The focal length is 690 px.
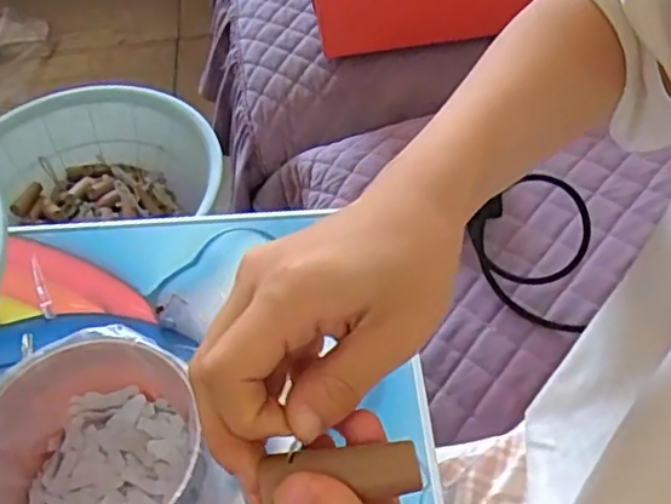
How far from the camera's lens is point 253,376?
210 millimetres

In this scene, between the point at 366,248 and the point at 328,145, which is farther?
the point at 328,145

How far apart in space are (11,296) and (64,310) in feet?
0.133

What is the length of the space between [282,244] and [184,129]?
64.5 cm

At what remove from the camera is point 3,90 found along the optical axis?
1341 millimetres

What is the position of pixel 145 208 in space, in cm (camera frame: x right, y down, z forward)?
(-23.0, -5.2, 82.4)

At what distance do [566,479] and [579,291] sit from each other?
0.731 ft

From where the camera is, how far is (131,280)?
49.2 centimetres

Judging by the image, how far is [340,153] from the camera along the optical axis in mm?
712

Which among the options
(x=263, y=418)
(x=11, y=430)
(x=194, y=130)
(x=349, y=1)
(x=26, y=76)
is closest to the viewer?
(x=263, y=418)

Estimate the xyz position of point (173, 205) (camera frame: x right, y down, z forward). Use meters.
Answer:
(-0.201, -0.058, 0.845)

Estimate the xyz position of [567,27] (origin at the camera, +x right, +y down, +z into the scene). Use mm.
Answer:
(108, -105, 330)

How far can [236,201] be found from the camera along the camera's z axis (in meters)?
0.791

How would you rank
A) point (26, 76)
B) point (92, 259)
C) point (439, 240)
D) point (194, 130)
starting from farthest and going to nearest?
1. point (26, 76)
2. point (194, 130)
3. point (92, 259)
4. point (439, 240)

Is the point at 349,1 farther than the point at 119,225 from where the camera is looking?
Yes

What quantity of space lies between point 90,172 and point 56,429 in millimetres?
546

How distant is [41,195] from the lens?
0.854 m

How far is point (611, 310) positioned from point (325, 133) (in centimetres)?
46.6

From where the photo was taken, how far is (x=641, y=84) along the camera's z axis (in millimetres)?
349

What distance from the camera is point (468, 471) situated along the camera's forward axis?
0.458m

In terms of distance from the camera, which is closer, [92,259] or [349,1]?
[92,259]

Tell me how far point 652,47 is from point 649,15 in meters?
0.015

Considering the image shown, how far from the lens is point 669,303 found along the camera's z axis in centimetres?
31.2
